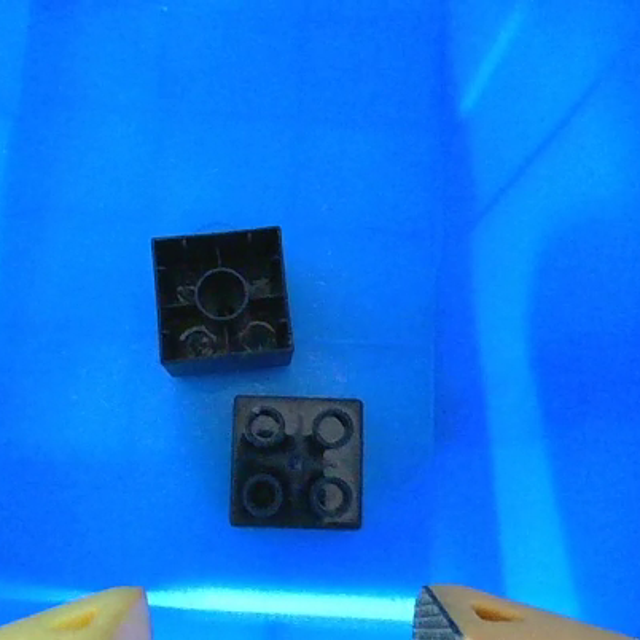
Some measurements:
the square black lego near (298,446) measured width:
1.2 inches.
depth at the square black lego near (298,446):
5.9 inches.
